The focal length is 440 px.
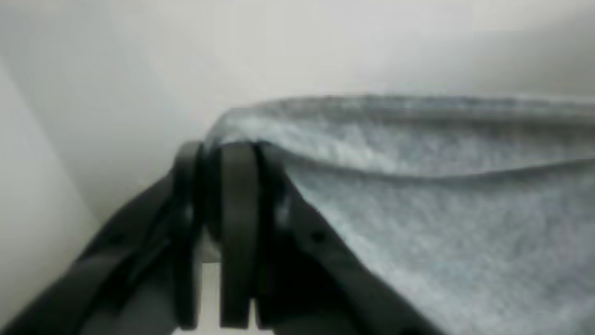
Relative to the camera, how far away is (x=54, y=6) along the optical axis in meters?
0.39

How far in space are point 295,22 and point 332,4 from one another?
0.04m

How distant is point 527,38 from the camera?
1.434 ft

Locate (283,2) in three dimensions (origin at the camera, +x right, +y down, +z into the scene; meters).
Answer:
(-0.015, -0.147, 0.404)

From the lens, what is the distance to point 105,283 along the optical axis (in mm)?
67

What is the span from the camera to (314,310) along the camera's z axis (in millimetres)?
80

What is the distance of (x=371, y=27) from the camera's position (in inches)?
16.60

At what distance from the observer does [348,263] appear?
79mm

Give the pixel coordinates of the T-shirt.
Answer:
(503, 239)

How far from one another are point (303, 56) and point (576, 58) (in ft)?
0.80

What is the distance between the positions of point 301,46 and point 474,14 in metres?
0.15

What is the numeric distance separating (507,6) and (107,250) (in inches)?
17.19

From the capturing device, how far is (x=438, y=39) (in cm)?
43.1

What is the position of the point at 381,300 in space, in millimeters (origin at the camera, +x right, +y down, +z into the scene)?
(13, 21, 71)

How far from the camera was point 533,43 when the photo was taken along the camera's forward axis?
17.29 inches
